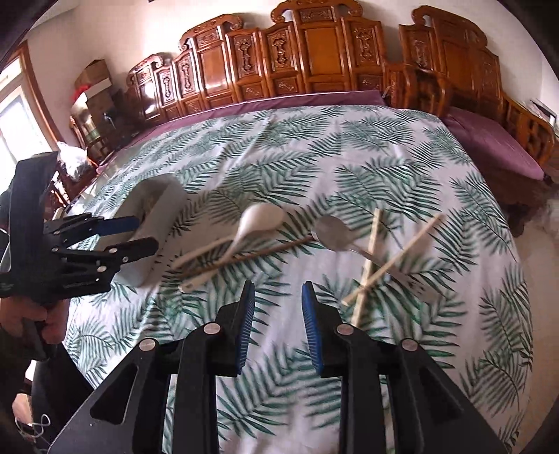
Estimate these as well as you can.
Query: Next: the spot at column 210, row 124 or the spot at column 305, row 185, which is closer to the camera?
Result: The spot at column 305, row 185.
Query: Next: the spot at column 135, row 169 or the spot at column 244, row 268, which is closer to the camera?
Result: The spot at column 244, row 268.
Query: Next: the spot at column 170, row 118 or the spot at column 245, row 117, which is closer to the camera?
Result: The spot at column 245, row 117.
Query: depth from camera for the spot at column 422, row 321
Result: 0.167 meters.
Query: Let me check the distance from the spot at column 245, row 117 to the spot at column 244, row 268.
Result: 0.533 meters.
